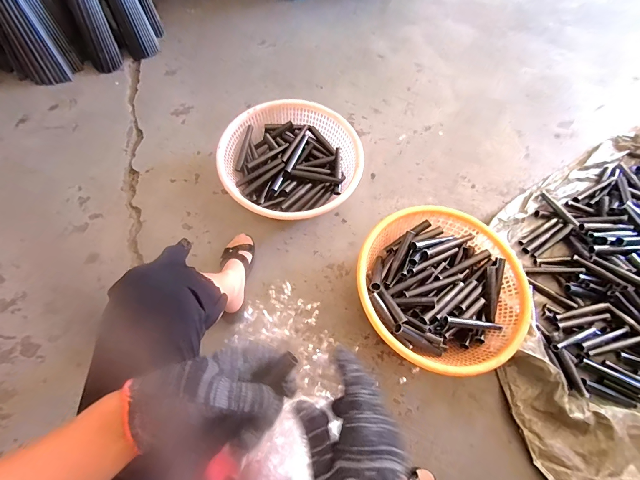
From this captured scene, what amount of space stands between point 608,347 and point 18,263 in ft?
5.024

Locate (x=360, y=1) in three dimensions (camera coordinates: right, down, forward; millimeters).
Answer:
(174, -1042, 1389)

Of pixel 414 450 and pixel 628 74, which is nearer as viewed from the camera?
pixel 414 450

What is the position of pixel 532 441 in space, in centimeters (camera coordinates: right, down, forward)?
(48.5, 46.0, 75.4)

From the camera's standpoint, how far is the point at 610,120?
117.3 centimetres

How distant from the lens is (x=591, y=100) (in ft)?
4.010

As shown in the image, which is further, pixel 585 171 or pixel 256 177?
pixel 585 171

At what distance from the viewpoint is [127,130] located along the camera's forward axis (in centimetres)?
102.0

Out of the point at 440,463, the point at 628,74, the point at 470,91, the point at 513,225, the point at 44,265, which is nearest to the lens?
the point at 440,463

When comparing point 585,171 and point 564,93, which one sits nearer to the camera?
point 585,171

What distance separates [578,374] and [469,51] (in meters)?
1.175

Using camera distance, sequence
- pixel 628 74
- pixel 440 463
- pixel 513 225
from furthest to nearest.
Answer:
pixel 628 74 > pixel 513 225 > pixel 440 463

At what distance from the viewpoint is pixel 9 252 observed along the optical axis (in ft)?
2.716

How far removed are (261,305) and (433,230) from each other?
50.7 cm

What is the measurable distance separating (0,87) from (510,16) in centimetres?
202.1

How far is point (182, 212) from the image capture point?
0.923 m

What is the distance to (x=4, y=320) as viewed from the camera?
0.766 metres

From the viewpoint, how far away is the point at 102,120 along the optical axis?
1.024 meters

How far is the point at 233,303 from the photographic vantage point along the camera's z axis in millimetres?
752

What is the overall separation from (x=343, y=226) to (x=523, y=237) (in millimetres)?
531

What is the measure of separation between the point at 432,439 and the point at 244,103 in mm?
1116

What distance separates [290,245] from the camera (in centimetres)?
92.0

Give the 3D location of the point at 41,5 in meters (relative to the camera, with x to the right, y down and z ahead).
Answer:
(-0.915, -0.772, 1.005)
